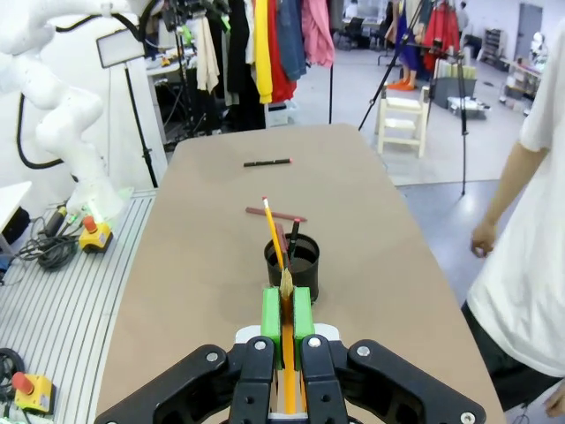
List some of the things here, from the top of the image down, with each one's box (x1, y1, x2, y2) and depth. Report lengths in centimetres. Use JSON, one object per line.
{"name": "yellow garment", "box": [254, 0, 273, 104], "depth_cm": 174.1}
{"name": "red dress", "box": [267, 0, 297, 103], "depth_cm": 192.0}
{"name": "pink shirt", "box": [302, 0, 335, 67], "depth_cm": 190.3}
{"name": "denim jacket", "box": [276, 0, 306, 81], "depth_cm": 166.5}
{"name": "black tripod", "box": [162, 0, 208, 151], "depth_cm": 55.0}
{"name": "red dress", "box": [423, 3, 460, 72], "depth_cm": 295.0}
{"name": "white step stool", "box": [375, 86, 430, 157], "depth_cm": 266.2}
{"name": "black pen cup", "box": [264, 233, 320, 302], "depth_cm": 52.4}

